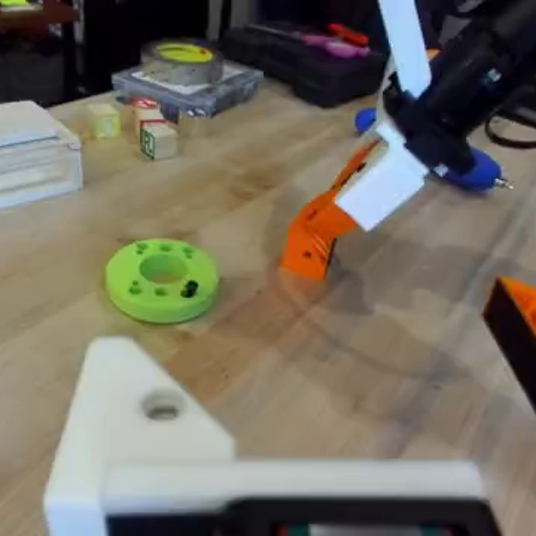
The width of the green disc is 3.4in.
The estimated depth of the green disc from the camera is 17.6in.
